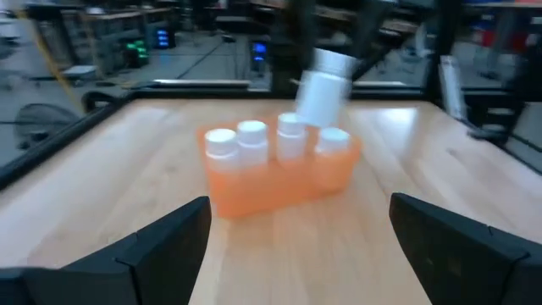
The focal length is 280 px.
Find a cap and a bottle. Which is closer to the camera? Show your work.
Cap: at (221, 143), depth ≈ 31.3 cm
Bottle: at (290, 131), depth ≈ 36.7 cm
Depths: 31.3 < 36.7
Closer: cap
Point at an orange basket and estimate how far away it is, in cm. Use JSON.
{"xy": [275, 185], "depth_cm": 30.1}
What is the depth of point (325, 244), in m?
0.275
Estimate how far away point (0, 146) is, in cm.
214.9
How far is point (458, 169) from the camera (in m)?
0.396
